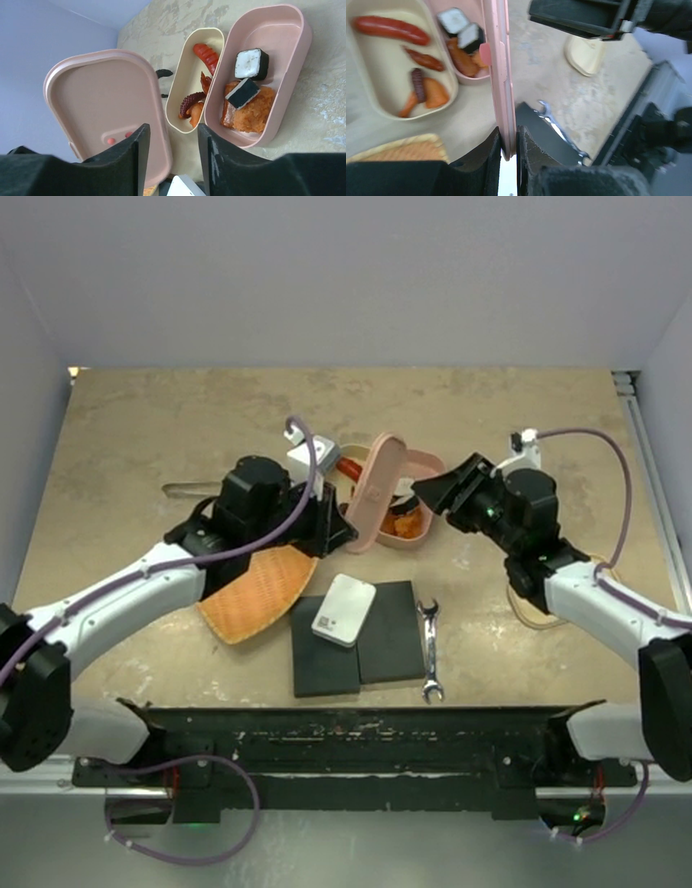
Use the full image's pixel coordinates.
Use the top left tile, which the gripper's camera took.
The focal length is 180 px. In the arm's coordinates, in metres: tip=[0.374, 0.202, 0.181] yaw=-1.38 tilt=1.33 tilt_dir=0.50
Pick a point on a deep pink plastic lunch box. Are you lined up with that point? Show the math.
Deep pink plastic lunch box: pixel (277, 32)
Spot straight below the gripper: (266, 145)
Offset right in the image ~ 0.052 m
Offset up in the image ~ 0.151 m
Image right, in the arm's axes = (cos(yaw), sin(yaw)) = (cos(-1.38), sin(-1.38)) = (0.190, -0.982)
Image up, in the arm's axes = (-sin(yaw), cos(yaw)) = (0.982, 0.190)
Move = offset right * image right + offset up * image up = 0.052 * (0.190, -0.982) + 0.151 * (0.982, 0.190) = (0.158, -0.022) m
Target = tip + move = (0.374, 0.202) + (0.158, -0.022) = (0.532, 0.180) m
Length of the move = sqrt(0.158**2 + (-0.022)**2) = 0.160 m
Lined up (within 0.02 m)? 0.160 >= 0.02, so no
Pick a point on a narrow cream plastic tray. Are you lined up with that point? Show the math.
Narrow cream plastic tray: pixel (183, 85)
Spot straight below the gripper: (266, 145)
Offset right in the image ~ -0.131 m
Offset up in the image ~ 0.131 m
Image right, in the arm's axes = (cos(yaw), sin(yaw)) = (cos(-1.38), sin(-1.38)) = (0.190, -0.982)
Image up, in the arm's axes = (-sin(yaw), cos(yaw)) = (0.982, 0.190)
Move = offset right * image right + offset up * image up = -0.131 * (0.190, -0.982) + 0.131 * (0.982, 0.190) = (0.104, 0.154) m
Target = tip + move = (0.374, 0.202) + (0.104, 0.154) = (0.478, 0.356) m
Length of the move = sqrt(0.104**2 + 0.154**2) = 0.186 m
Lined up (within 0.02 m)? 0.186 >= 0.02, so no
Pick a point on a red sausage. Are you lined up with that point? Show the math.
Red sausage: pixel (207, 55)
Spot straight below the gripper: (266, 145)
Offset right in the image ~ -0.053 m
Offset up in the image ~ 0.157 m
Image right, in the arm's axes = (cos(yaw), sin(yaw)) = (cos(-1.38), sin(-1.38)) = (0.190, -0.982)
Image up, in the arm's axes = (-sin(yaw), cos(yaw)) = (0.982, 0.190)
Move = offset right * image right + offset up * image up = -0.053 * (0.190, -0.982) + 0.157 * (0.982, 0.190) = (0.144, 0.082) m
Target = tip + move = (0.374, 0.202) + (0.144, 0.082) = (0.518, 0.284) m
Length of the move = sqrt(0.144**2 + 0.082**2) = 0.166 m
Lined up (within 0.02 m)? 0.166 >= 0.02, so no
